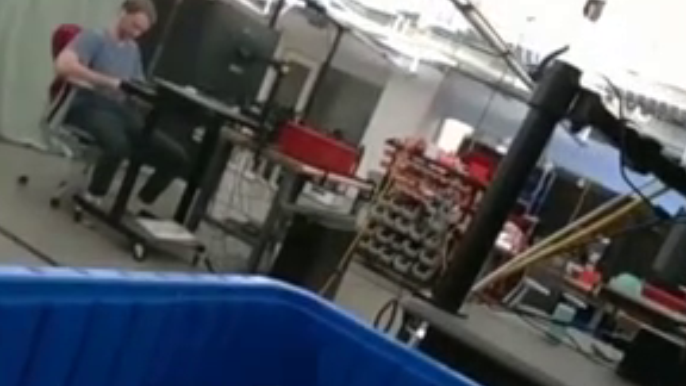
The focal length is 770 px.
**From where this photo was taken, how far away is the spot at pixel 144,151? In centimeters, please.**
Roughly 371.8 centimeters.

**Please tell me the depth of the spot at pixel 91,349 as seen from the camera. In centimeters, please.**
Roughly 41.2 centimeters.

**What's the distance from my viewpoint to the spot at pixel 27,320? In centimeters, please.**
Roughly 37.2 centimeters.

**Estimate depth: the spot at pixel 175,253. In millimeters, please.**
Roughly 3610 millimeters.

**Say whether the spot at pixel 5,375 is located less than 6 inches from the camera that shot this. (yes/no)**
No.

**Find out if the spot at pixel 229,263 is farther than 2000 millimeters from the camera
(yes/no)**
Yes.

